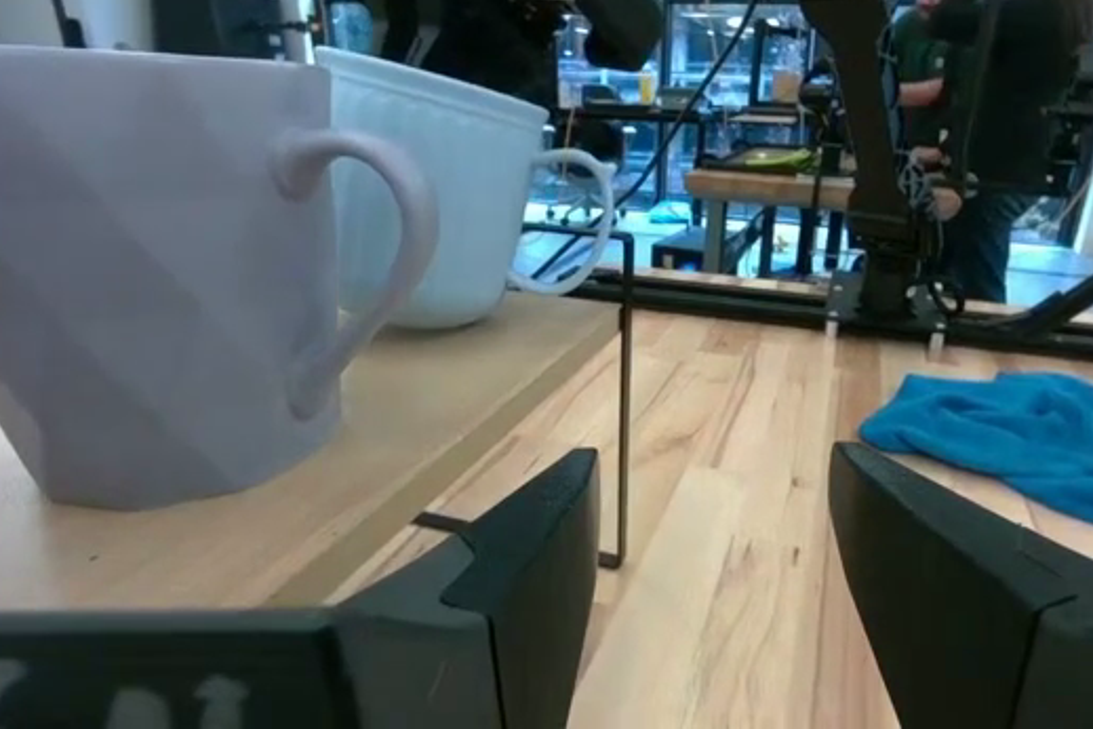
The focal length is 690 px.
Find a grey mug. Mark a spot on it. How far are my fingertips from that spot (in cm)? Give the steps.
Where the fingertips would meet: at (712, 477), depth: about 11.0 cm
Grey mug: at (159, 266), depth: about 13.8 cm
Forward = object depth - fingertip depth = 13.8 - 11.0 = 2.8 cm
Right of the fingertips: about -11.0 cm
Down from the fingertips: about -3.8 cm
Straight-line distance = sqrt(forward^2 + right^2 + down^2) = sqrt(2.8^2 + (-11.0)^2 + (-3.8)^2) = 12.0 cm
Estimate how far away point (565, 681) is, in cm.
8.2
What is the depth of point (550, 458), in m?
0.480
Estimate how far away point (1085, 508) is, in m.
0.428
